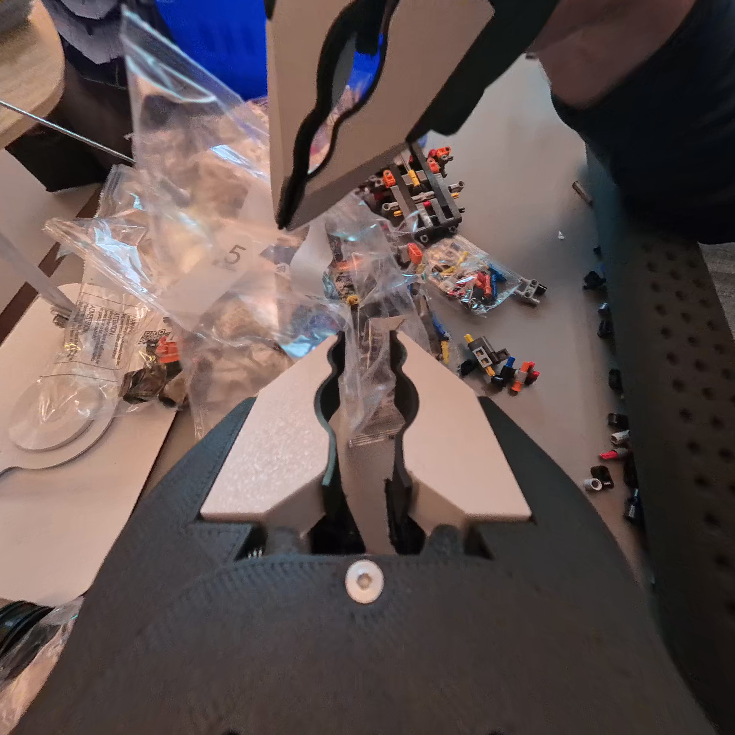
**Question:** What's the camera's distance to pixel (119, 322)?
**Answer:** Pixel (119, 322) sits about 25.0 cm away.

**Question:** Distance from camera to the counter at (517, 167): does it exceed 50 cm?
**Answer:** No.

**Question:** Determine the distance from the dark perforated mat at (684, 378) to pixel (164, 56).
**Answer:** They're about 50.8 cm apart.

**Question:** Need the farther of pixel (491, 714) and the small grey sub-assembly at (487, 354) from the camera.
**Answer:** It's the small grey sub-assembly at (487, 354).

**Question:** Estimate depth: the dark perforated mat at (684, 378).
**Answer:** Maybe 22.3 cm.

